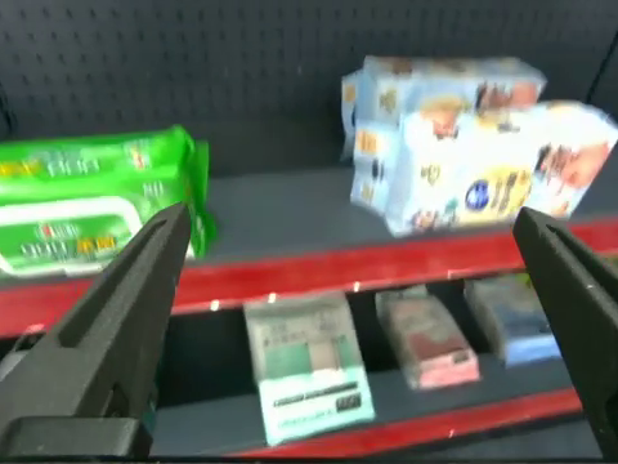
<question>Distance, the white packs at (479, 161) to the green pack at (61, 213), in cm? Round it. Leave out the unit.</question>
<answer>34</answer>
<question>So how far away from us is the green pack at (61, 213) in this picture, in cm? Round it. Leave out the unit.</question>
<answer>31</answer>
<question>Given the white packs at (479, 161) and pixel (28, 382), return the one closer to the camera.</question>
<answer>pixel (28, 382)</answer>
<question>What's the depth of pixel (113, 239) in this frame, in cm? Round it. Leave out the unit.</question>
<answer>34</answer>
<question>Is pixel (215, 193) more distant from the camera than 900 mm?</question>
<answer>No.</answer>
